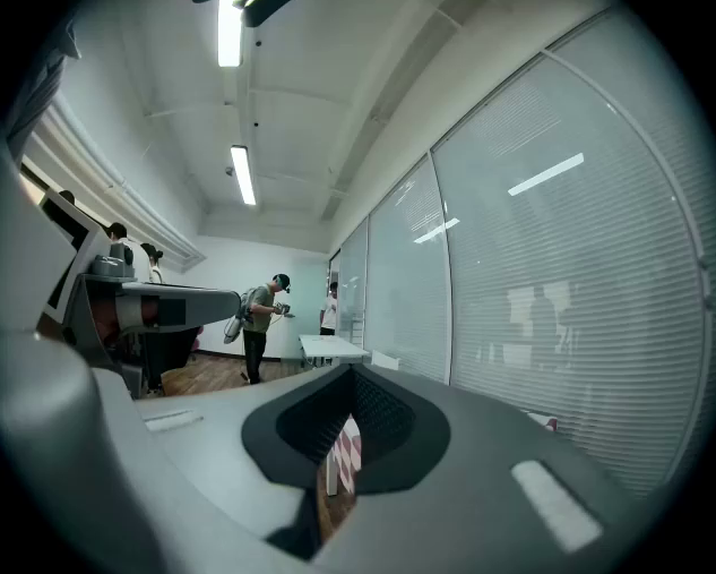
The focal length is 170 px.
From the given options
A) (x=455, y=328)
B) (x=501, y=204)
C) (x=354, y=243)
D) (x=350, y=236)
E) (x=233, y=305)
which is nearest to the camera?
(x=233, y=305)

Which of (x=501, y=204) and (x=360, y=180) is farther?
(x=360, y=180)

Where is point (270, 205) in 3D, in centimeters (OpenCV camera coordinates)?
(-186.1, -174.0, 320.9)

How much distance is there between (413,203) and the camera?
122.3 cm

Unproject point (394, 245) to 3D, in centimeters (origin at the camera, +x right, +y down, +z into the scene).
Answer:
(31.4, -36.3, 144.0)

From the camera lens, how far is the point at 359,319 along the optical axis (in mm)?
1931

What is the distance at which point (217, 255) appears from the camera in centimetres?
287.4

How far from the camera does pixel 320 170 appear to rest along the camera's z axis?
2401 millimetres

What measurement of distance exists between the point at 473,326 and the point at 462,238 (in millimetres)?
466

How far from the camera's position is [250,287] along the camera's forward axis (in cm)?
310.3

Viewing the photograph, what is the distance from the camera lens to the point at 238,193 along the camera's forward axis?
262.4 cm

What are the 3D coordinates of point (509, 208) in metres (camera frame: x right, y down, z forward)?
(0.675, -0.345, 0.572)

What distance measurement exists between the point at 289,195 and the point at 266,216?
798 millimetres

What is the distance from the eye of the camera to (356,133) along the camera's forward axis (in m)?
1.68

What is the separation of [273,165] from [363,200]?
63.13 inches

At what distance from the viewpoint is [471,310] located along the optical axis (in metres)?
0.75

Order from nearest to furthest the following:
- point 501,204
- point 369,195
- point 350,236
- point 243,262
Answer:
point 501,204, point 369,195, point 350,236, point 243,262

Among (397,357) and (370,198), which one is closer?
(397,357)

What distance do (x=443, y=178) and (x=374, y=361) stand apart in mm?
1417

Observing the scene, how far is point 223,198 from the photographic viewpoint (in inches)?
105.37

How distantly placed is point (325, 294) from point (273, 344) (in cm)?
151.0

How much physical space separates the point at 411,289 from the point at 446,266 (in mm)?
340

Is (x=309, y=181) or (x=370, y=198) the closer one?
(x=370, y=198)
